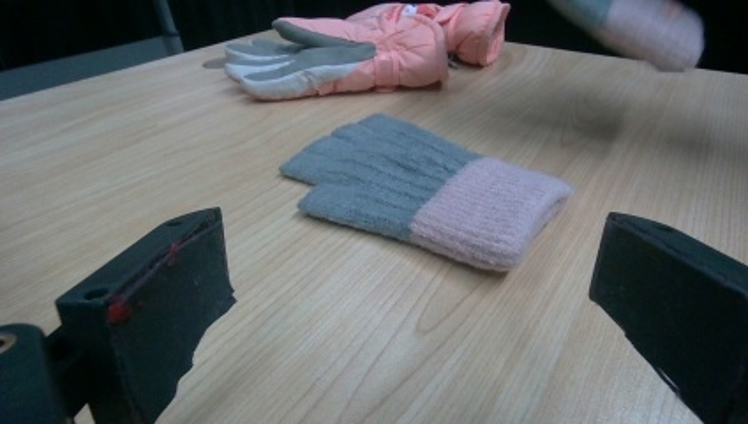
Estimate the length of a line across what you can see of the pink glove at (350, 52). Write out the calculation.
Physical size ≈ 20.2 cm
Opposite edges: (227, 63), (443, 44)
Apparent size = √((443 − 227)² + (63 − 44)²) = 217 px
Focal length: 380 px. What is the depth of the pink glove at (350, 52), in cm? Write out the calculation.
Depth = focal length × physical size / apparent size = 380 × 20.2 / 217 = 35.4 cm
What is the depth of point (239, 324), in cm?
15.6
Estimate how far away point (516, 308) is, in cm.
15.8
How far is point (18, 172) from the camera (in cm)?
26.3
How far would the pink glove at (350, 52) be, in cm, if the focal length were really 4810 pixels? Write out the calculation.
Depth = focal length × physical size / apparent size = 4810 × 20.2 / 217 = 447.8 cm
